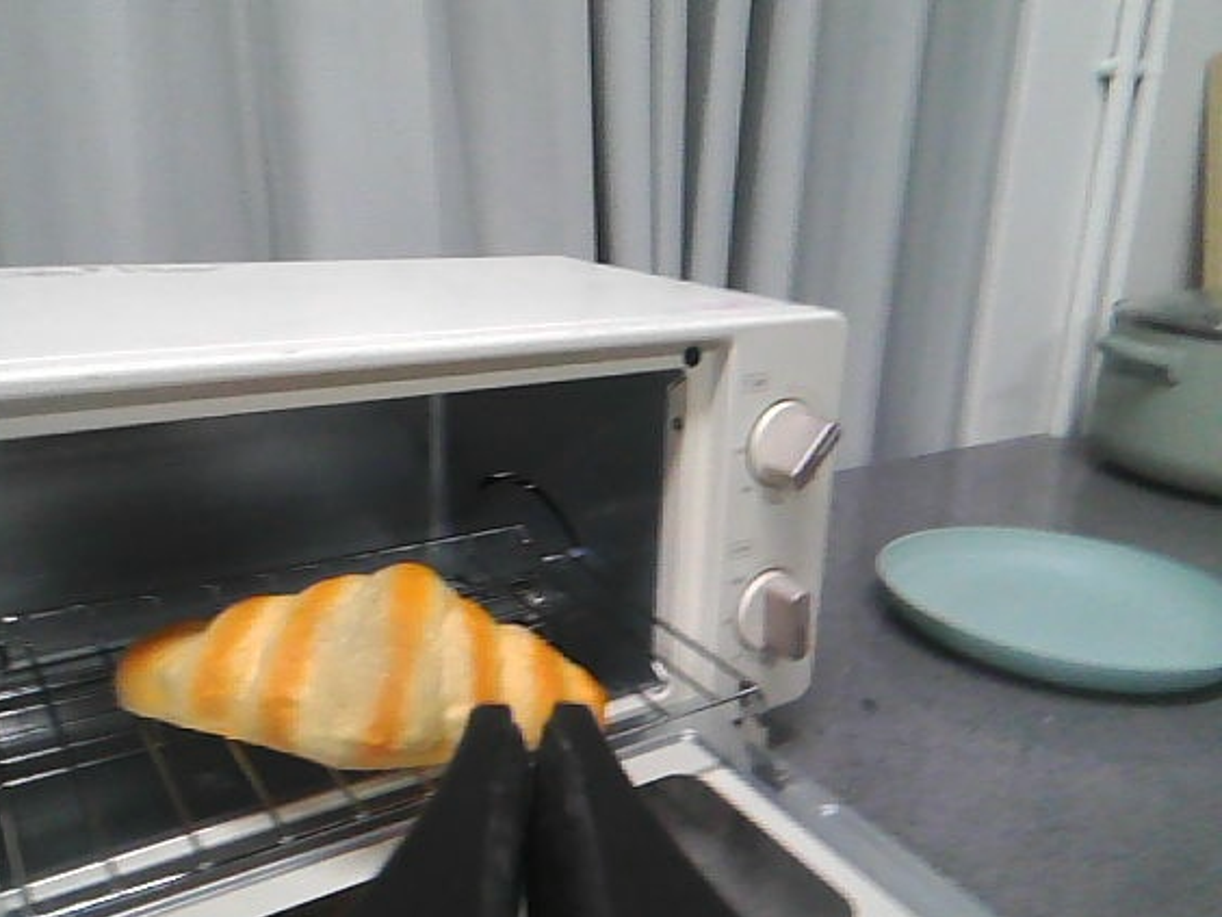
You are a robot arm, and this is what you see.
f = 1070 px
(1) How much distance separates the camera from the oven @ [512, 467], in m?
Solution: approximately 0.513 metres
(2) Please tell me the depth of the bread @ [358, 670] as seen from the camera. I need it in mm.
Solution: approximately 328 millimetres
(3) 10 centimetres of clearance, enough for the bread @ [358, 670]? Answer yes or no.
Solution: yes
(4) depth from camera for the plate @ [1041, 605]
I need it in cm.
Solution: approximately 60.1 centimetres
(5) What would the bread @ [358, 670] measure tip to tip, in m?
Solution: approximately 0.131 metres
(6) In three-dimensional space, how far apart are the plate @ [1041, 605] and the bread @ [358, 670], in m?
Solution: approximately 0.435 metres
